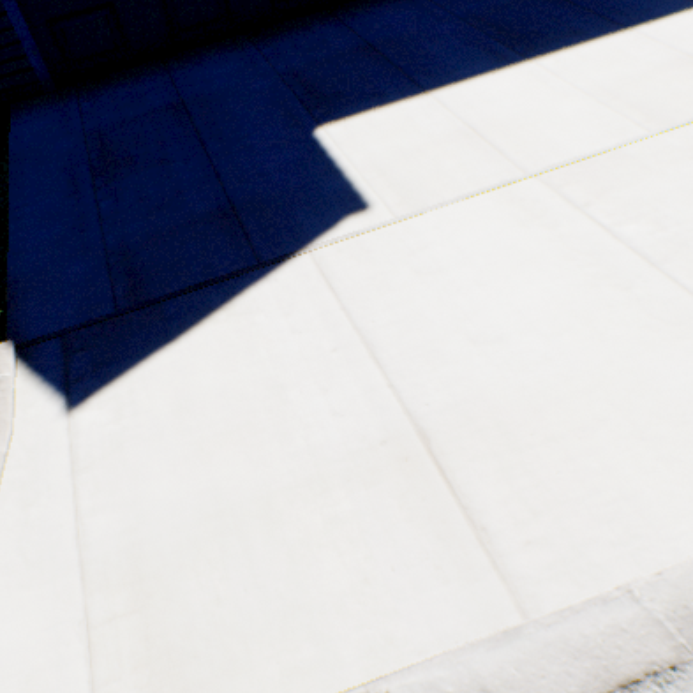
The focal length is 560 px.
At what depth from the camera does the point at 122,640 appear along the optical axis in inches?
110

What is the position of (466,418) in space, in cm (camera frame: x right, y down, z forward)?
(71, 45, 354)

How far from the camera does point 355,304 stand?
170 inches

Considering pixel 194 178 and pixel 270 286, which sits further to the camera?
pixel 194 178

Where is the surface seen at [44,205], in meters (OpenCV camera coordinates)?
(-3.18, -1.48, 5.65)

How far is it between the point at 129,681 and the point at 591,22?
8.11 meters

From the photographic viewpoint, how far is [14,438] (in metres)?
3.65

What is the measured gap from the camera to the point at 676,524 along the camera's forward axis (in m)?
3.08

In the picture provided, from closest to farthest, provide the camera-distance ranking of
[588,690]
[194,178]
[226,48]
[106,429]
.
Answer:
[588,690] < [106,429] < [194,178] < [226,48]

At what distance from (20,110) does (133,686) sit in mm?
7467

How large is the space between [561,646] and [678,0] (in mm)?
7685

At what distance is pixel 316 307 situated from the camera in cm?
432

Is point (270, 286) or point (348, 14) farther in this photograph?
point (348, 14)

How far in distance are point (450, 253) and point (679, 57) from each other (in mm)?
3881

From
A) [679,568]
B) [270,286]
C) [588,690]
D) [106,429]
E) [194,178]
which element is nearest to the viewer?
[588,690]

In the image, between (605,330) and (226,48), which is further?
(226,48)

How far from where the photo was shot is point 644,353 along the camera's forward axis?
3.77 meters

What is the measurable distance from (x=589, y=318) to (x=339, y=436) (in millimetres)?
1894

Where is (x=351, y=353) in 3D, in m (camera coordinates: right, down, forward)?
(0.01, 0.05, 3.96)

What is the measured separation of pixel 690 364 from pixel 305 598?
2.71 m

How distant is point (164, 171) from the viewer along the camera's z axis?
231 inches

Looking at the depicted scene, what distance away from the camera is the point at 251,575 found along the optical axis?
299 centimetres

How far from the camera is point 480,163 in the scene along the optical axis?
5443mm
